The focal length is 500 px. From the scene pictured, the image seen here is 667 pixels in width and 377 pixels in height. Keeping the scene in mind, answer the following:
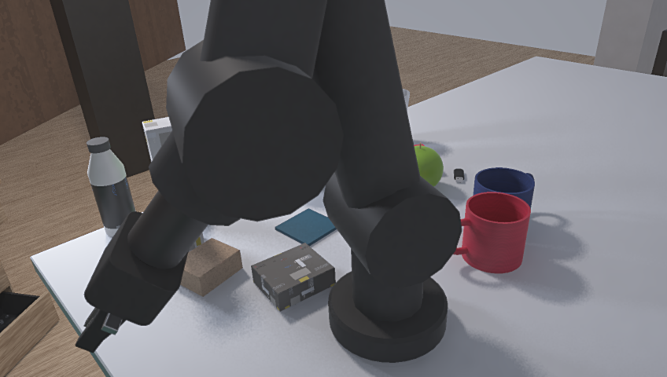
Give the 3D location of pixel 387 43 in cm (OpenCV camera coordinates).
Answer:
(4.4, -11.8, 40.7)

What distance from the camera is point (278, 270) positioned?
0.642 meters

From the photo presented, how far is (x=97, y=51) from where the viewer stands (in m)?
2.490

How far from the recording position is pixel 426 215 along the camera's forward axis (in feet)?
1.540

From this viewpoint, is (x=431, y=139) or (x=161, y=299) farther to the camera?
(x=431, y=139)

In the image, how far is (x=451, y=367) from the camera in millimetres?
530

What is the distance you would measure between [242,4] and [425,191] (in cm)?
23.4

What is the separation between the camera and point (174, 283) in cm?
40.2

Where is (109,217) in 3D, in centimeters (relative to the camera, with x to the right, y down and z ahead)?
(-34.1, 4.5, 76.4)

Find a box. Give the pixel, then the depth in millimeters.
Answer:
(210, 266), 650 millimeters

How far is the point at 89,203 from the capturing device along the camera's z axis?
8.453 feet

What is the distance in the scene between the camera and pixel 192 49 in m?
0.378

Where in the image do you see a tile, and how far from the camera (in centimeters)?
(307,227), 77.2 centimeters

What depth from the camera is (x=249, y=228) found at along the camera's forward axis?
78.5 centimetres

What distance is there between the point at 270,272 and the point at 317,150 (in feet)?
1.119

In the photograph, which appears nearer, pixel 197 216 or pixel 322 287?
pixel 197 216

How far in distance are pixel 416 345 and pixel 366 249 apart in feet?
0.463

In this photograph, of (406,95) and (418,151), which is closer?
(418,151)

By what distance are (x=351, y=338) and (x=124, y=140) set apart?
2518 mm

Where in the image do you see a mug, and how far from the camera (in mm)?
[494, 237], 638 mm
